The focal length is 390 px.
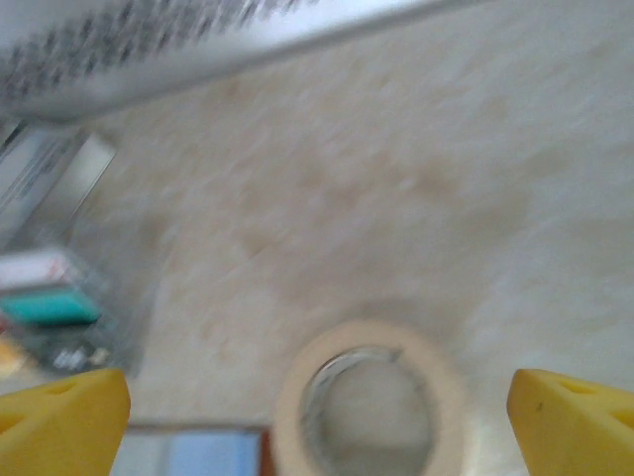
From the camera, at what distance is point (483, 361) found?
0.820ft

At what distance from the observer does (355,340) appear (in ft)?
0.81

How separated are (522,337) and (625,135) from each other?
0.17 metres

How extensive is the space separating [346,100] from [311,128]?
0.05 metres

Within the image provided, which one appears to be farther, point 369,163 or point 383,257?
point 369,163

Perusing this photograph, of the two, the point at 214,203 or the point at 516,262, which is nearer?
the point at 516,262

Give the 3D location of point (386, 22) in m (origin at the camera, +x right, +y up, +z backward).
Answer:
(0.079, 0.249, -0.437)

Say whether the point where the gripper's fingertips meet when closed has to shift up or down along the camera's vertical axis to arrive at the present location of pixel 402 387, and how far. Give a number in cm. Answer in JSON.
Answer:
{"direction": "down", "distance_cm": 6.1}

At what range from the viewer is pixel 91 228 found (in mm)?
440

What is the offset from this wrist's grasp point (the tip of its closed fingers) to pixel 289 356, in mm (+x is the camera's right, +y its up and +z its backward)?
(-21, -51, -201)

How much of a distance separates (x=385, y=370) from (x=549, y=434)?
0.636ft

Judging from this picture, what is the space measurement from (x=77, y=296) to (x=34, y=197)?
0.687ft

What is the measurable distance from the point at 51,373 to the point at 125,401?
1.071 feet

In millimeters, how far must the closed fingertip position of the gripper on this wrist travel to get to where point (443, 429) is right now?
149

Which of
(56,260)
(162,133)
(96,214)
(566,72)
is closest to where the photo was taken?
(56,260)

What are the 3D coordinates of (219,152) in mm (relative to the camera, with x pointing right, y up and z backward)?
(-107, 99, -427)

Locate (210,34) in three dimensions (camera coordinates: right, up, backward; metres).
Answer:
(-0.130, 0.254, -0.472)

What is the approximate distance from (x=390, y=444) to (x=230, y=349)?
0.464 feet

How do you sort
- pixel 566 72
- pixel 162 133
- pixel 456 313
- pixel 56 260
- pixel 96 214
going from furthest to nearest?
pixel 162 133 → pixel 96 214 → pixel 566 72 → pixel 56 260 → pixel 456 313

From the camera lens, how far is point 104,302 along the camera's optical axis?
0.32 metres

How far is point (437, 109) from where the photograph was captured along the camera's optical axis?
0.35 metres

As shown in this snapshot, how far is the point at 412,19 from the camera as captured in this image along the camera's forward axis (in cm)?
42.5

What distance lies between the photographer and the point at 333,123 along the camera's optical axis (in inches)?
15.34

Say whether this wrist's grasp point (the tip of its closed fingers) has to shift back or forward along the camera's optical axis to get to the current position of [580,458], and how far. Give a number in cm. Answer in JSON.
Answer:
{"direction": "back", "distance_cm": 2.3}

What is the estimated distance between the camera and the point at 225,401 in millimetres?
295

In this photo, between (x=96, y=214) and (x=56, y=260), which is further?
(x=96, y=214)

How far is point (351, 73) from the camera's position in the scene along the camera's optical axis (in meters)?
0.41
